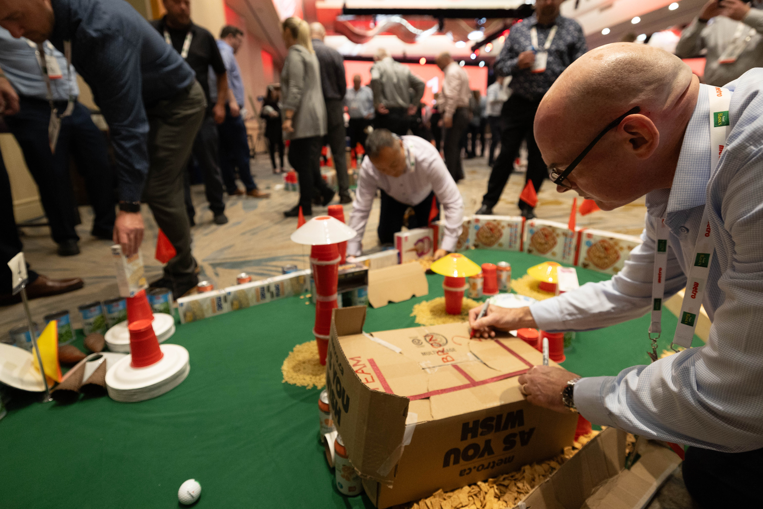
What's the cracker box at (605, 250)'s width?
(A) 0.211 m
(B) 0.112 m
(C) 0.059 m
(A) 0.211 m

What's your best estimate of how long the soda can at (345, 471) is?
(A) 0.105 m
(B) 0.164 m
(A) 0.105 m

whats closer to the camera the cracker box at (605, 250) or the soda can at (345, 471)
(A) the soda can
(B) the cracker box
(A) the soda can

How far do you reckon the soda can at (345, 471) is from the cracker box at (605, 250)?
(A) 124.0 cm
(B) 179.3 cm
(A) 124.0 cm

